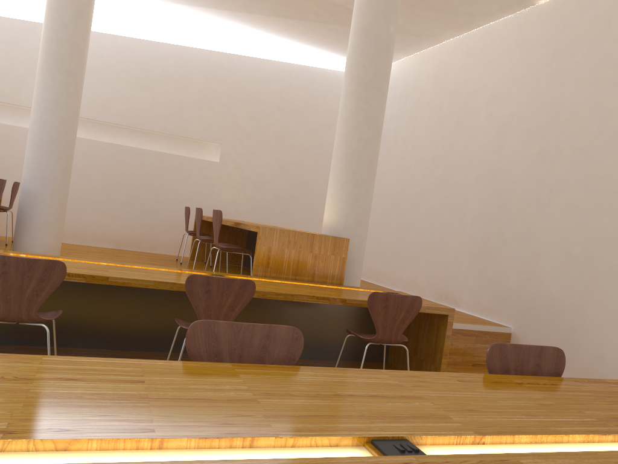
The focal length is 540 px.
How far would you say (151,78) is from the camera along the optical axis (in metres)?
7.19

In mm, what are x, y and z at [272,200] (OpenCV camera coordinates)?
(-538, -467, 7886)

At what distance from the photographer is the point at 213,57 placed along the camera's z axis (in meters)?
7.47

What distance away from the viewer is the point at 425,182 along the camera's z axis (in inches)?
262

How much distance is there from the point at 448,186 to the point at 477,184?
1.66 ft

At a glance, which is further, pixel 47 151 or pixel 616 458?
pixel 47 151

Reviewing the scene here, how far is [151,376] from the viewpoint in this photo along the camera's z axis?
134cm

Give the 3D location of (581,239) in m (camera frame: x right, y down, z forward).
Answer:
(2.23, 0.06, 4.38)

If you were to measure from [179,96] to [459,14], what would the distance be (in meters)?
3.77

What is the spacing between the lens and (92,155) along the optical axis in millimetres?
6987

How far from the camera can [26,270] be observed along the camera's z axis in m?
2.56

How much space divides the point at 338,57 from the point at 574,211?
4666 millimetres

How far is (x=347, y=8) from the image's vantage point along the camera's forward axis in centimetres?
613

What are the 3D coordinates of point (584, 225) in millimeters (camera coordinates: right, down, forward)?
(2251, -57, 4372)

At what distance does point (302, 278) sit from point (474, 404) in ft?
9.07

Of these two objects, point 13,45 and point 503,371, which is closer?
point 503,371

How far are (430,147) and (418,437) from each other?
228 inches

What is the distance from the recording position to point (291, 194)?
26.2ft

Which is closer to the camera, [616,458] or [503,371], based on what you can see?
[616,458]

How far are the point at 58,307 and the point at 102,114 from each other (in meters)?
4.14

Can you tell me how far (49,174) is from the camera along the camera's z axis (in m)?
5.12

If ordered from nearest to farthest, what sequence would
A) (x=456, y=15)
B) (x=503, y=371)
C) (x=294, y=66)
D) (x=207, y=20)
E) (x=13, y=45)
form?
(x=503, y=371) < (x=456, y=15) < (x=13, y=45) < (x=207, y=20) < (x=294, y=66)

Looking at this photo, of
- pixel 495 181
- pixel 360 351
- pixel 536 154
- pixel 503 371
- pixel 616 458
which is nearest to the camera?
pixel 616 458
